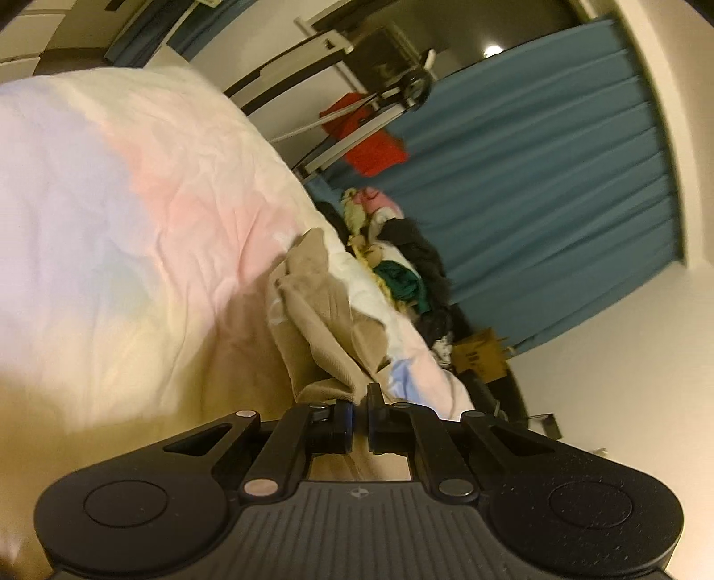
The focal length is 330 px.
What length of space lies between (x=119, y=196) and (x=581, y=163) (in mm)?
1940

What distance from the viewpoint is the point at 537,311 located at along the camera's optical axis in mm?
1860

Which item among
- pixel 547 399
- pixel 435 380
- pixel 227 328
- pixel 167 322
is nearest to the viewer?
pixel 167 322

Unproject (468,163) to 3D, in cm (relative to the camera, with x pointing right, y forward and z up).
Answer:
(53.0, 147.9, 73.5)

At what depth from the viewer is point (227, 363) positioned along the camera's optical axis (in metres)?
0.289

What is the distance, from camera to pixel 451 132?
4.578ft

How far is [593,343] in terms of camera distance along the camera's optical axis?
1724 mm

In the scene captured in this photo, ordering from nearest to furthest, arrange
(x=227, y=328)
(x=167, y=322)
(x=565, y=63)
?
(x=167, y=322), (x=227, y=328), (x=565, y=63)

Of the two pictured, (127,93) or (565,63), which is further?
(565,63)

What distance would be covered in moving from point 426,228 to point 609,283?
1.292 meters

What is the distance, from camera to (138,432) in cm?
18.2

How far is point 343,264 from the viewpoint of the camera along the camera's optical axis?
64.8cm

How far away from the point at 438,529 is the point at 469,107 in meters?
1.691

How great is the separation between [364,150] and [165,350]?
115.8 cm

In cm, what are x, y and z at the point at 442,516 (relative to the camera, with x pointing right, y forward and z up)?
(1.5, 5.2, -3.8)

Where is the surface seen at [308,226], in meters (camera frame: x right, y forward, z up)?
(-0.095, 0.574, 0.151)

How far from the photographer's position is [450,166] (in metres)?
1.496

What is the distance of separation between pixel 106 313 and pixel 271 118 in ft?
5.350

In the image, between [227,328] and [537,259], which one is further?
[537,259]

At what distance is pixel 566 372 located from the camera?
1741 millimetres

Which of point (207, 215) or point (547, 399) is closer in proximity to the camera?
point (207, 215)

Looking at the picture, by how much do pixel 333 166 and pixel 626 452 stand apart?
212.8cm

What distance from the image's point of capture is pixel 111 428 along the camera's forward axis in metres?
0.163
